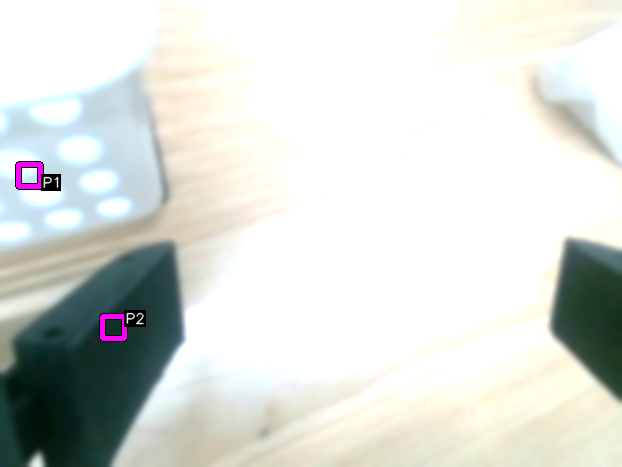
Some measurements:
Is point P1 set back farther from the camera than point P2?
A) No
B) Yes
B)

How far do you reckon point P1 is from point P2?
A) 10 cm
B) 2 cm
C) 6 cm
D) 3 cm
C)

